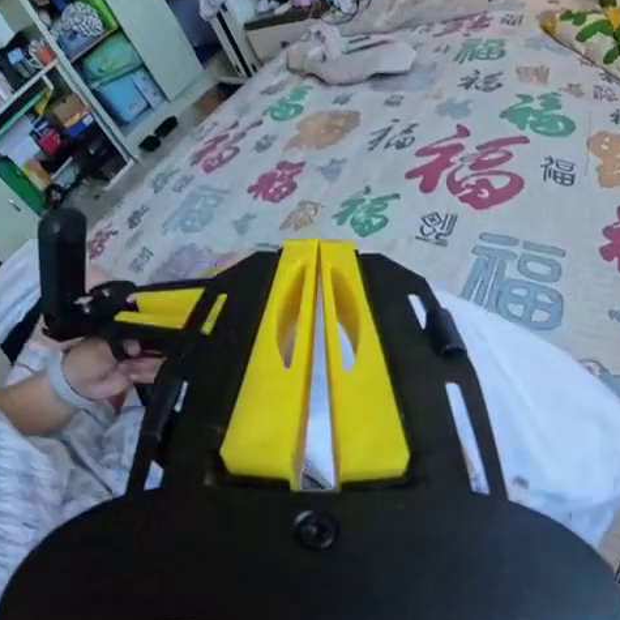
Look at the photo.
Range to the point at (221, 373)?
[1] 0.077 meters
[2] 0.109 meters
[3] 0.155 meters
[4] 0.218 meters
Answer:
1
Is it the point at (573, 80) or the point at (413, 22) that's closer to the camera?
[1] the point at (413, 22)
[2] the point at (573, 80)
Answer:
2
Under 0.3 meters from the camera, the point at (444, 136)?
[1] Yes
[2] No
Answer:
2
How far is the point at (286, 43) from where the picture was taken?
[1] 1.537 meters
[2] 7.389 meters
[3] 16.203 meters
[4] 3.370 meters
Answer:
1
